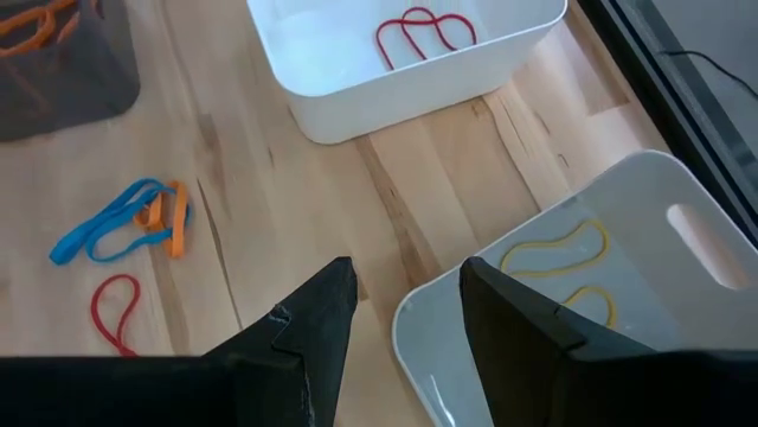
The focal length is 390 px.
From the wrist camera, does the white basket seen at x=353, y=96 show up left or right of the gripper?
left
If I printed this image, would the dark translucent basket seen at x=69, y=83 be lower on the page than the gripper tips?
no
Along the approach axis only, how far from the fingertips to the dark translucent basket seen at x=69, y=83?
6.4 inches
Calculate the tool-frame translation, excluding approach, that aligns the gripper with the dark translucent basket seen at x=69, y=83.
8.3 inches to the left, then 1.8 inches up
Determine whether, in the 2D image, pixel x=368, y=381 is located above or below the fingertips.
below
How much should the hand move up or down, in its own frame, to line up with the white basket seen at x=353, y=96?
1.5 inches up
